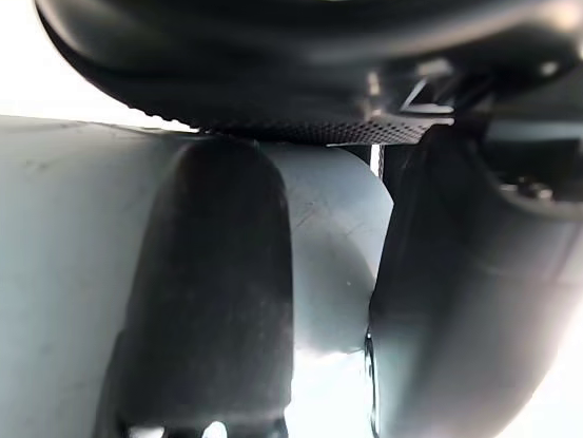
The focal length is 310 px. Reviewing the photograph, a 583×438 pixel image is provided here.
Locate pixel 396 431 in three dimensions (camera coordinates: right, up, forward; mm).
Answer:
(22, -44, 63)

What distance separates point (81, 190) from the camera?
69 mm

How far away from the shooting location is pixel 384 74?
1.97 inches

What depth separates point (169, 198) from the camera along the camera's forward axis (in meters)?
0.067

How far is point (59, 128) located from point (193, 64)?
39 millimetres

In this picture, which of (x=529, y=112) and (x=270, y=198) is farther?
(x=270, y=198)

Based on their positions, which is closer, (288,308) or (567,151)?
(567,151)

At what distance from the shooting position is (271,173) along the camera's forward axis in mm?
77

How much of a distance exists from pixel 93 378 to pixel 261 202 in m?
0.046

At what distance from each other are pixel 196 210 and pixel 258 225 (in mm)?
13

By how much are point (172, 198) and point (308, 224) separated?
31mm

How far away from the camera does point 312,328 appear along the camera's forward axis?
7.0cm

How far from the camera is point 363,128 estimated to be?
0.070 m

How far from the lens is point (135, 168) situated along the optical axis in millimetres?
71

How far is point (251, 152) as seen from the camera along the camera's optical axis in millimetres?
76

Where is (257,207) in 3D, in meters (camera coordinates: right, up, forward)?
(-0.007, 0.003, 0.070)

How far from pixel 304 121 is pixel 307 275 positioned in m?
0.034

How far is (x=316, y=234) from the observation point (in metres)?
0.076

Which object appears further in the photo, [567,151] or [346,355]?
[346,355]

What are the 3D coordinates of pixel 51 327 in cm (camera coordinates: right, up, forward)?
(-4.5, -2.1, 6.2)
